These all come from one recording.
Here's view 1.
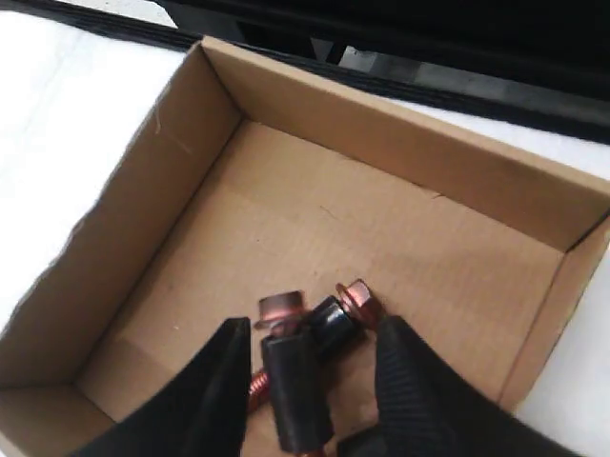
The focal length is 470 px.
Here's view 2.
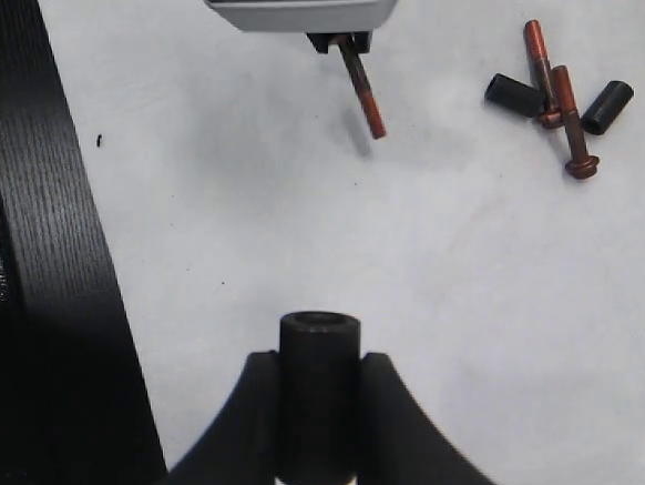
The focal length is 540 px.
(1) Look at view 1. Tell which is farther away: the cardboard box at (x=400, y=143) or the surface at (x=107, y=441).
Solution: the cardboard box at (x=400, y=143)
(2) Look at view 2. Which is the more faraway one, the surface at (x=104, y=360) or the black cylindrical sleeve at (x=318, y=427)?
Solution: the surface at (x=104, y=360)
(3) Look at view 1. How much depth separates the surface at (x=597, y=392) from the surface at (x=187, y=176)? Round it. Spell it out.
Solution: five centimetres
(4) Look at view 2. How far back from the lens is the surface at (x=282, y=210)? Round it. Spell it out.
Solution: thirty-five centimetres
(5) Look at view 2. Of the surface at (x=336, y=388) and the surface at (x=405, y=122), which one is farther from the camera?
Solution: the surface at (x=405, y=122)
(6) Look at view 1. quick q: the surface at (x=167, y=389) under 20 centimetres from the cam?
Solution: yes
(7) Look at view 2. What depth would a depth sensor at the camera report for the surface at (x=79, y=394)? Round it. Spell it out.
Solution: thirty-four centimetres
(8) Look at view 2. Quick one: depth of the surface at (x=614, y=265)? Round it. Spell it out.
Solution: thirty-seven centimetres
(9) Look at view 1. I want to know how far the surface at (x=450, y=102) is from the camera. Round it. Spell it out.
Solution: twenty-one centimetres
